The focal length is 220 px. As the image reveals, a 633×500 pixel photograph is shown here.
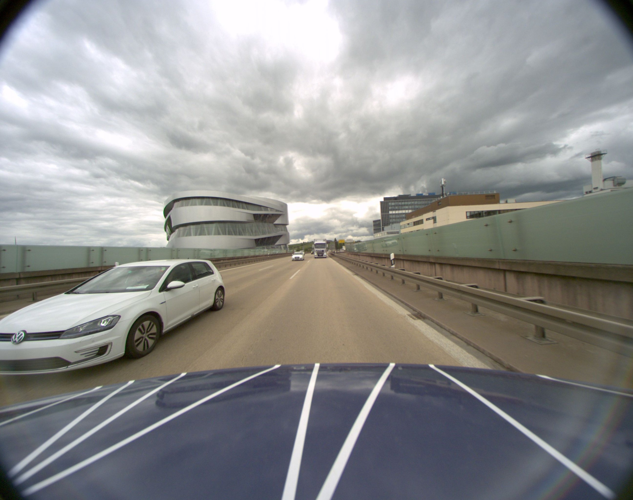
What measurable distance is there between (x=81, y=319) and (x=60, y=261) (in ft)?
32.9

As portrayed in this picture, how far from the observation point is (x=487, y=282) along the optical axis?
5473 millimetres

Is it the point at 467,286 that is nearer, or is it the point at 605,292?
the point at 605,292

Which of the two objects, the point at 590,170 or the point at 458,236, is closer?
the point at 458,236

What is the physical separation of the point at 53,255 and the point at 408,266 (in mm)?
15254

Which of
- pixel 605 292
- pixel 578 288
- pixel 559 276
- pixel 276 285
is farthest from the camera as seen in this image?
pixel 276 285

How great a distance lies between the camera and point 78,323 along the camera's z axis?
9.93 ft

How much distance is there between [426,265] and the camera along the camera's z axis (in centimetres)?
843

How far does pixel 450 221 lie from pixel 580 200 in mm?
40806

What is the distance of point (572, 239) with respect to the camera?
3.57 m

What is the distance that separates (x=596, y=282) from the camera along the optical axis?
3.17 m

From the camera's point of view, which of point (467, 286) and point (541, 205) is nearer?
point (467, 286)

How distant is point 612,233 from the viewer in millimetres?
3090

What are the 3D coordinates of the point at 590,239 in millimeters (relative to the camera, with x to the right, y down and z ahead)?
(4113, -202, 3354)

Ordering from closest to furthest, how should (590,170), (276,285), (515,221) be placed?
(515,221)
(276,285)
(590,170)

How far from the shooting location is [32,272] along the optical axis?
859 cm

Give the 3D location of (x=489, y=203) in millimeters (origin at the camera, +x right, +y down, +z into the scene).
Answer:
(53231, -15249, 68812)

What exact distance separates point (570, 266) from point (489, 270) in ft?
5.29

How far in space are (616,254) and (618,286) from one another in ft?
1.67

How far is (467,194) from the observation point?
68.5 meters

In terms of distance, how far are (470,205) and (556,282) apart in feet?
252

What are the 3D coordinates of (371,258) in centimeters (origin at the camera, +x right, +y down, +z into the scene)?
(435, 45, 1794)

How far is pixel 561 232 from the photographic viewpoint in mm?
3715
